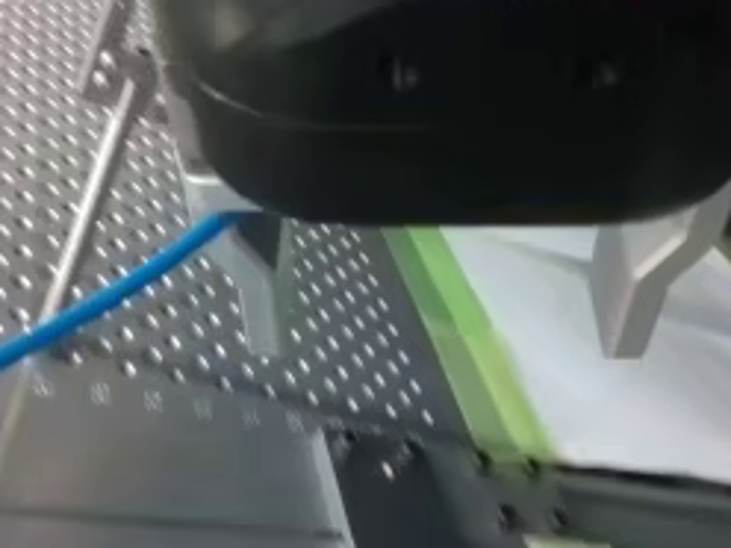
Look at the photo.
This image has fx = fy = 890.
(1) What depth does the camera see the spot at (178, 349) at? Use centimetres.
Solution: 37.4 cm
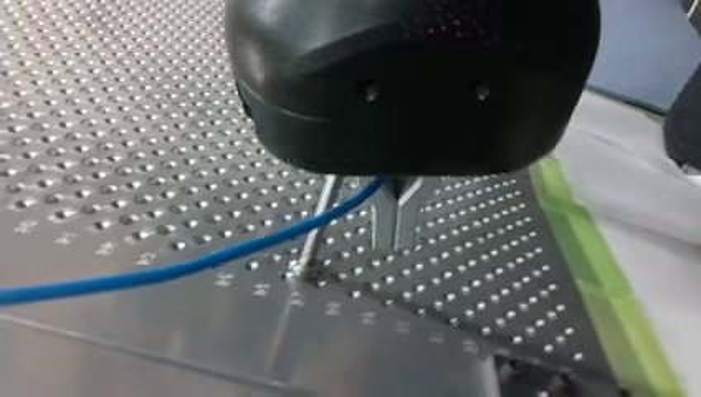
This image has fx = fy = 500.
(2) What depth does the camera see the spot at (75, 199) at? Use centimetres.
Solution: 27.6 cm
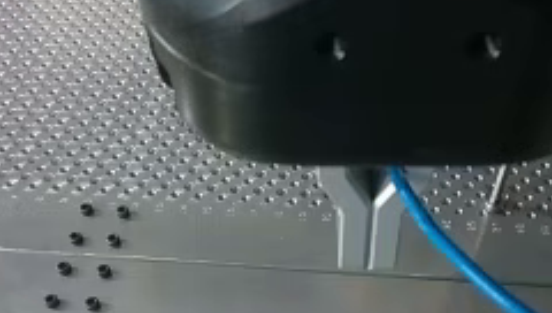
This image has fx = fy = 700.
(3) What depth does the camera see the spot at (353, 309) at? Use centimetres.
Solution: 50.9 cm
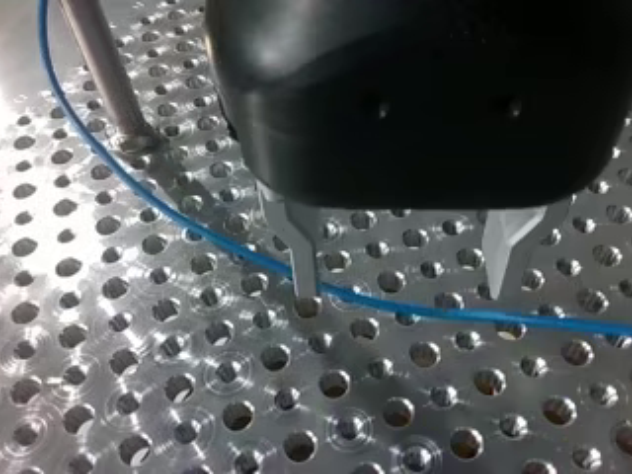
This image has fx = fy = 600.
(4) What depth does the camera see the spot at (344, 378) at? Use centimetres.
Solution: 17.5 cm
